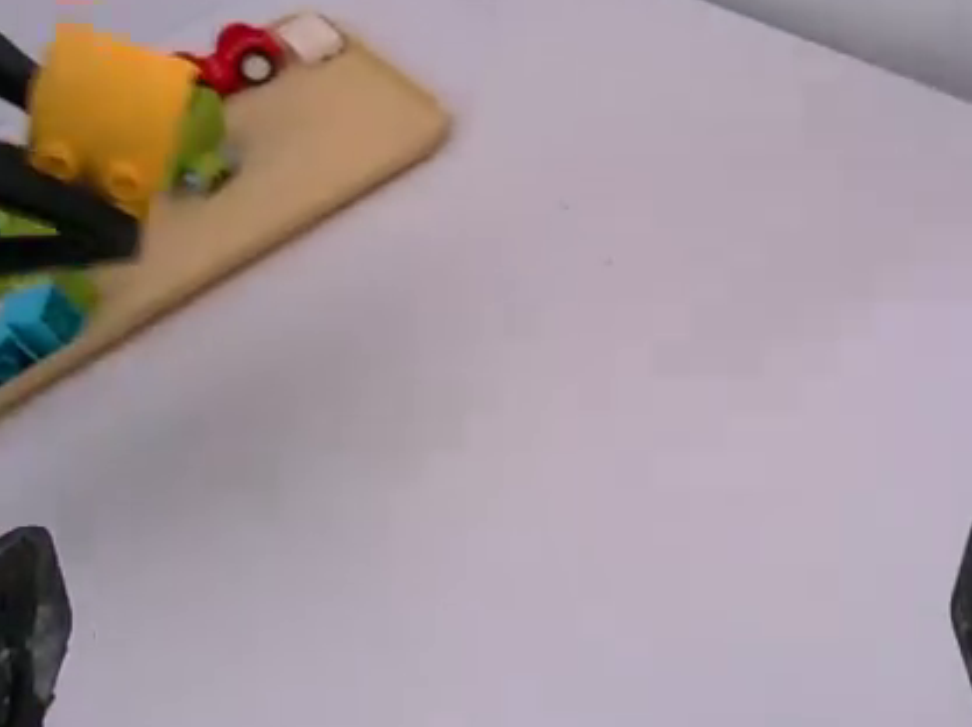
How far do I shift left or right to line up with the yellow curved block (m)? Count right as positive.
-0.093
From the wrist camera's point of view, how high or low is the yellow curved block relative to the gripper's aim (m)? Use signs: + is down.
-0.010
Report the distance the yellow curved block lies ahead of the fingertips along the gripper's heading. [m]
0.132
